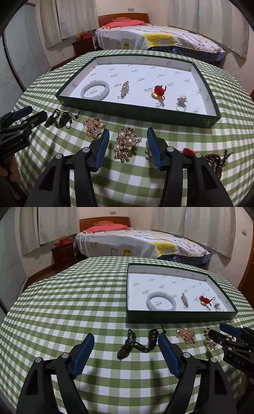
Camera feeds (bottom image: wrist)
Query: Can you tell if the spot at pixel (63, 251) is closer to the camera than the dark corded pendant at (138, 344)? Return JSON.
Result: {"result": false}
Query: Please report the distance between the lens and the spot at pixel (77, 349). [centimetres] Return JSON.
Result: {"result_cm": 8}
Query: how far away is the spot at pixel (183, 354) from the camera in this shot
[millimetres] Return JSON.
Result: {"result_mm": 72}
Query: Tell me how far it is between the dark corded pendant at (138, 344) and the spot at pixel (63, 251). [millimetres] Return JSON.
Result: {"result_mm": 2130}
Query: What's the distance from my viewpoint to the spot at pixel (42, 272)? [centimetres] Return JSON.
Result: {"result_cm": 158}
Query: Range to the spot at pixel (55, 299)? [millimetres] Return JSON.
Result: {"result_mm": 240}
